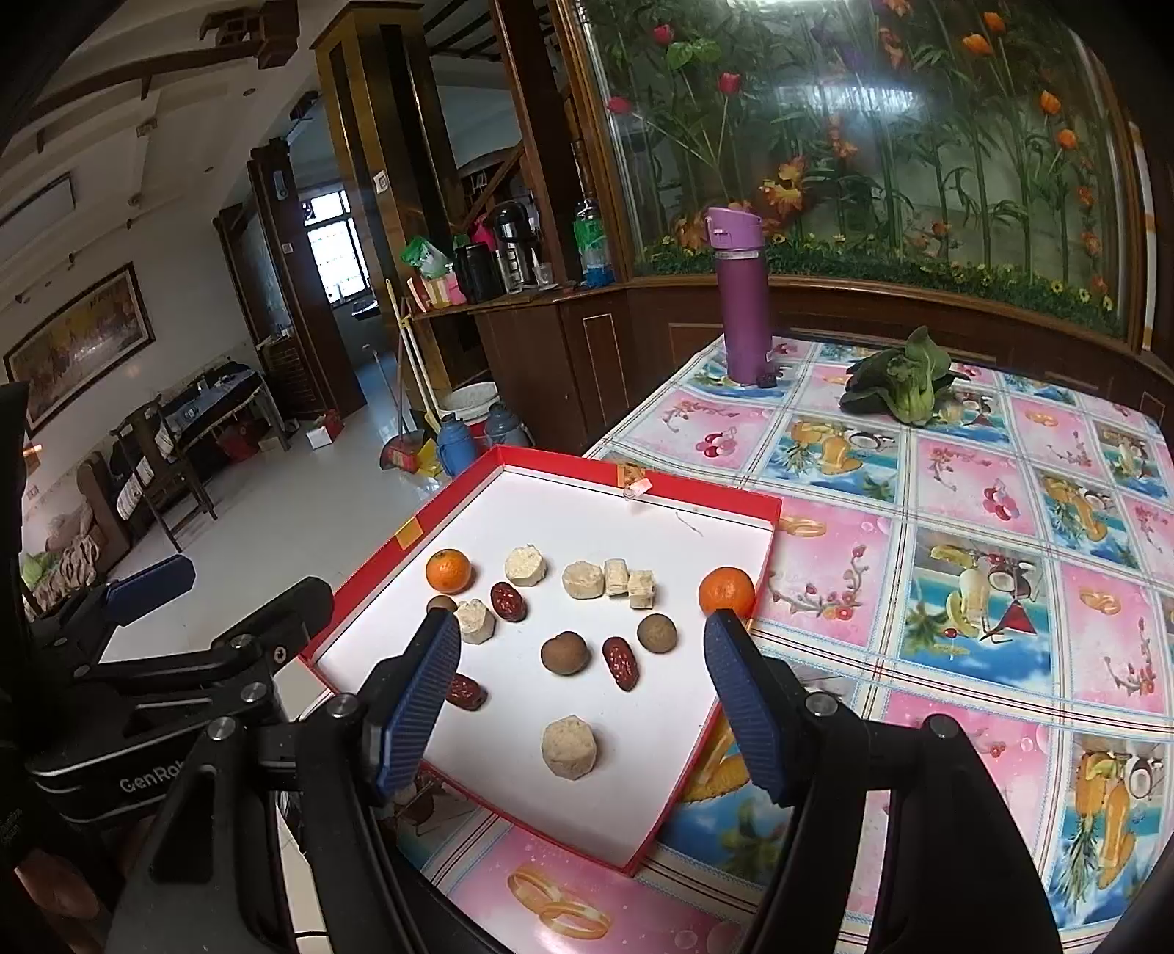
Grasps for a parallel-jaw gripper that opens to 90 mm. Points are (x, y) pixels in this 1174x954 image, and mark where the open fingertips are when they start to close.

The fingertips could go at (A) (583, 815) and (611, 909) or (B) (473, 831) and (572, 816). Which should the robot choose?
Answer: A

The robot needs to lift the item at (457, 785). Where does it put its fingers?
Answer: [[582, 820], [585, 891]]

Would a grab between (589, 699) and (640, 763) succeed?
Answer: No

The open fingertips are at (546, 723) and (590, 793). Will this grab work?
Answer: Yes

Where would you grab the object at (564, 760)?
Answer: [[555, 706], [593, 806]]

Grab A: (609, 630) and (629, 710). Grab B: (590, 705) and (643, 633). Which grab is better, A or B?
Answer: A

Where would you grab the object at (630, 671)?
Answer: [[615, 627], [627, 713]]

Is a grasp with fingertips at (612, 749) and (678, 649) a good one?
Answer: No

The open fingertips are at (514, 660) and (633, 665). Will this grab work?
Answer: No

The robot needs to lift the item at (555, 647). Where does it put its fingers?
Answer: [[539, 627], [597, 702]]

